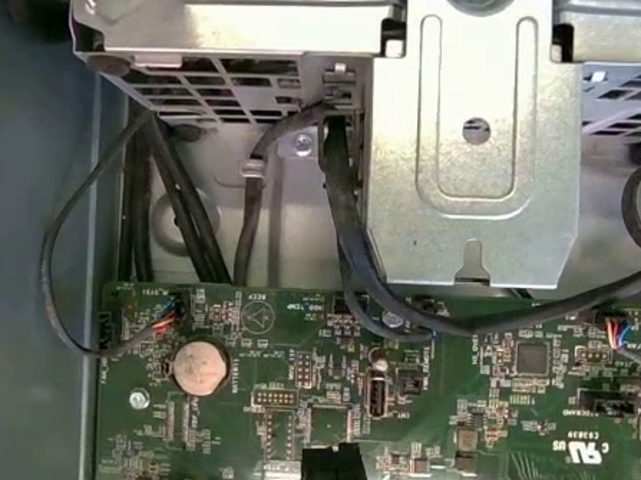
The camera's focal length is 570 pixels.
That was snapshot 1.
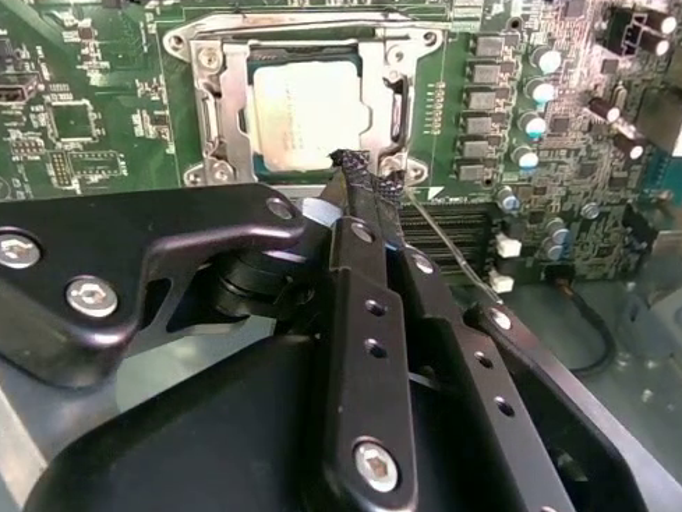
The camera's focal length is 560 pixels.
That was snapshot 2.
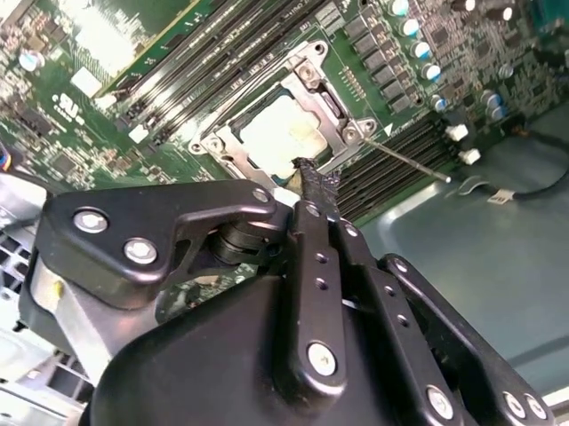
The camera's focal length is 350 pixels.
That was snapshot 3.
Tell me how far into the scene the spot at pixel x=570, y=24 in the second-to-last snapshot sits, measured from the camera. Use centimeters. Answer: 21 centimetres
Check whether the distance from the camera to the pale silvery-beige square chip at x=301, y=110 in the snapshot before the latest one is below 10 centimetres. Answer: No
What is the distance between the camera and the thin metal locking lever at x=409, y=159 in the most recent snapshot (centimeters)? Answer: 23 centimetres
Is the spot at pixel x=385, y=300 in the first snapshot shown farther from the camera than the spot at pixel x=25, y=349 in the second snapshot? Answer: Yes
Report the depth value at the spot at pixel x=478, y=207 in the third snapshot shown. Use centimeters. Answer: 21 centimetres
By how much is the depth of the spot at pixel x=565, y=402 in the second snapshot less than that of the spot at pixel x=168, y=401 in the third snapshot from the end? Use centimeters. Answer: 11 centimetres
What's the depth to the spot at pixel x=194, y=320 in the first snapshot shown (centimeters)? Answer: 21 centimetres
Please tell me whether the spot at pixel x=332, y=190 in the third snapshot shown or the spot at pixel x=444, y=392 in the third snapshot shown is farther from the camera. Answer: The spot at pixel x=332, y=190 in the third snapshot shown
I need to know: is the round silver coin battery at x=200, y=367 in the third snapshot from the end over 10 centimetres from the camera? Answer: Yes
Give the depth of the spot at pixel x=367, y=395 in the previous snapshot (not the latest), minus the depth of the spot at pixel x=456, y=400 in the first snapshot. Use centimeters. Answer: -14 centimetres
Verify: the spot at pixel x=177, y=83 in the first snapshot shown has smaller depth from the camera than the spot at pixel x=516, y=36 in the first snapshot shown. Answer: No
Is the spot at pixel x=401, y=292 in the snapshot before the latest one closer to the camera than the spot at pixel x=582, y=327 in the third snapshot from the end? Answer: Yes
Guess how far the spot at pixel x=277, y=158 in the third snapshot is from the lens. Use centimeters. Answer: 22 centimetres
